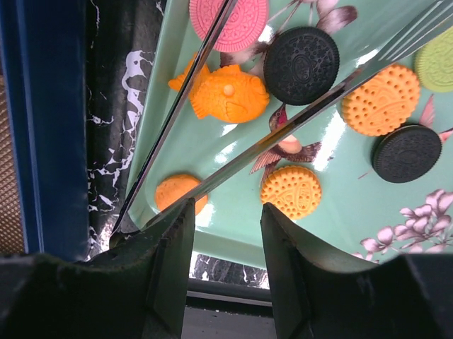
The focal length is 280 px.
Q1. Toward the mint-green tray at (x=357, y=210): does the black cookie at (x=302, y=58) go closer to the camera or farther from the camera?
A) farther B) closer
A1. A

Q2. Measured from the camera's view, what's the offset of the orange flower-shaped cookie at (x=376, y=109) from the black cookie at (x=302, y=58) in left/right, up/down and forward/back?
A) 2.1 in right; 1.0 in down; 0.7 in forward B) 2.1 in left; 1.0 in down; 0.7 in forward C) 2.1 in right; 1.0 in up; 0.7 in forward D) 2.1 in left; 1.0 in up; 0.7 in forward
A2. A

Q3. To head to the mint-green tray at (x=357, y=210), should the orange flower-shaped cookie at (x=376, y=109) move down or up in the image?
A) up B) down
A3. B

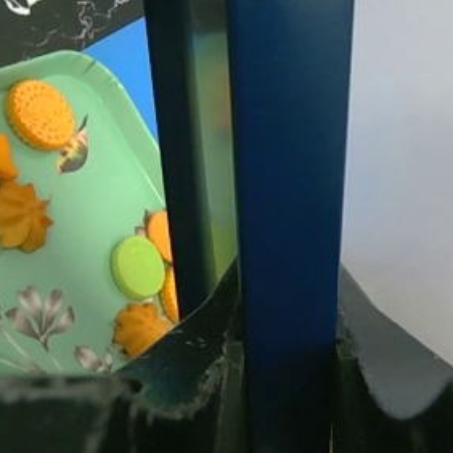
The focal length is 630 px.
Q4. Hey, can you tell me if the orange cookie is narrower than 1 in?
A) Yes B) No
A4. B

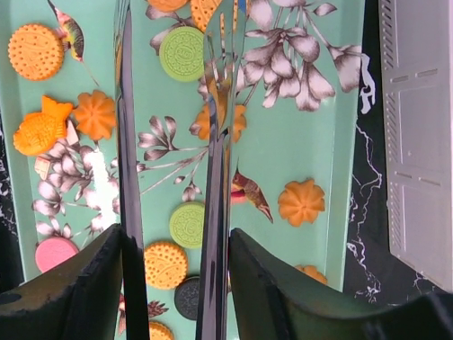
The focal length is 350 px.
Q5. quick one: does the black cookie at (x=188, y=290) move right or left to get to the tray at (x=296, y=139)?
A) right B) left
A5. A

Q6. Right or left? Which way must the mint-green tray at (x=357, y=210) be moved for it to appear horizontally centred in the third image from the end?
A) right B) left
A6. B

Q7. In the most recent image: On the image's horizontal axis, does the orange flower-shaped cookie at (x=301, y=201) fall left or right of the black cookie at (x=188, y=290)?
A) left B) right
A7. B

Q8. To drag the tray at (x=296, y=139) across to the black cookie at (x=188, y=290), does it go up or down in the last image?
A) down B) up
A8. A

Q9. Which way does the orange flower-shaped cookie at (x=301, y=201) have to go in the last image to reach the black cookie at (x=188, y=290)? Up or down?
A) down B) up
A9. A

